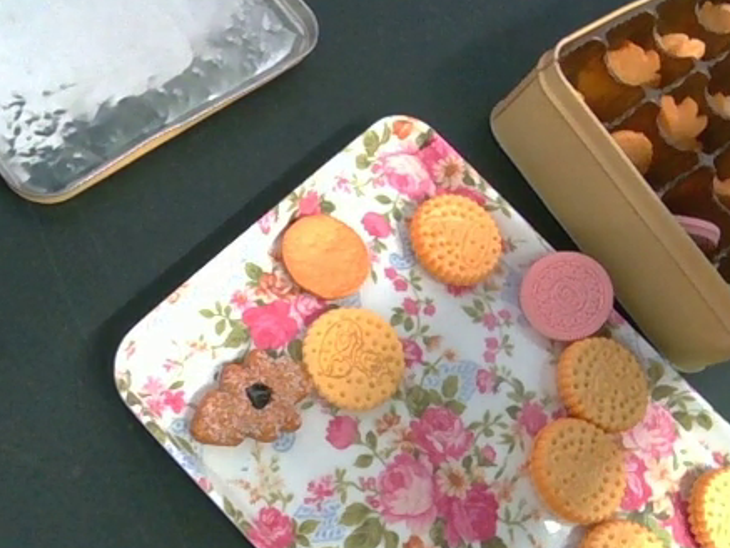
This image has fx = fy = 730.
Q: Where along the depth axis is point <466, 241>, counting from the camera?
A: Roughly 14.7 in.
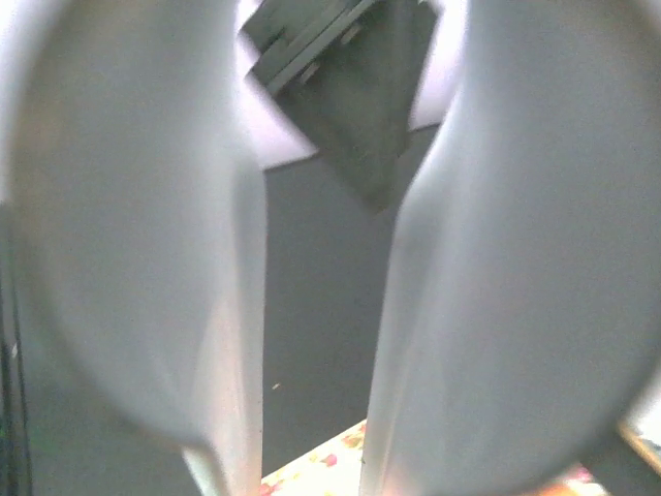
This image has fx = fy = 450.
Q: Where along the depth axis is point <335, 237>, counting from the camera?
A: Roughly 20.0 in.
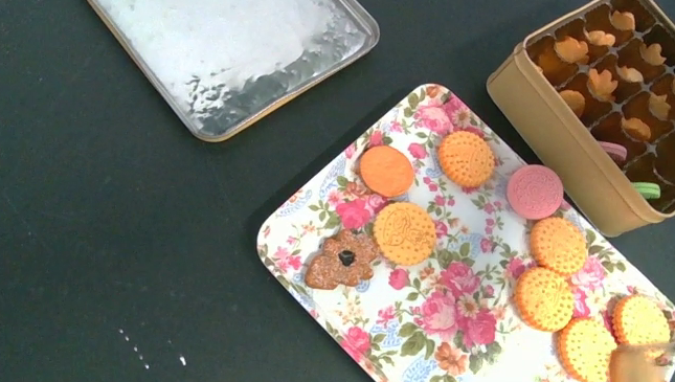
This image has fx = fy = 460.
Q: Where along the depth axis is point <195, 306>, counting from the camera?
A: Roughly 11.5 in.
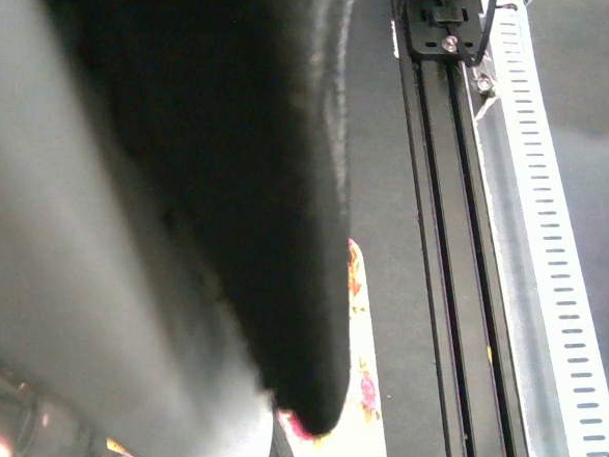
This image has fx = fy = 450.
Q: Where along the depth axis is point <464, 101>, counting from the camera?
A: Roughly 16.4 in.
